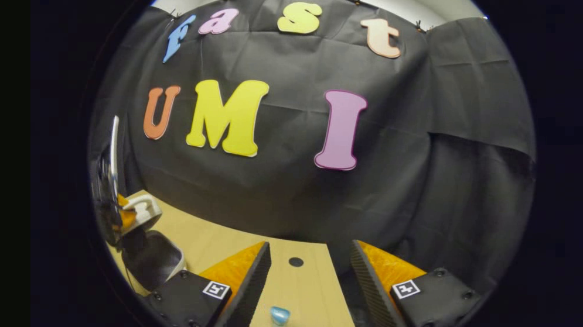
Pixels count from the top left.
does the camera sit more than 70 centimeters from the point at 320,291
no
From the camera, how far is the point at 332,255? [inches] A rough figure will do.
approx. 31 inches
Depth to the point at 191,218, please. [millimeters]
approx. 781 millimeters
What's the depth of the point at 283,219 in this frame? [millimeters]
approx. 757 millimeters
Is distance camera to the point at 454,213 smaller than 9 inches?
no
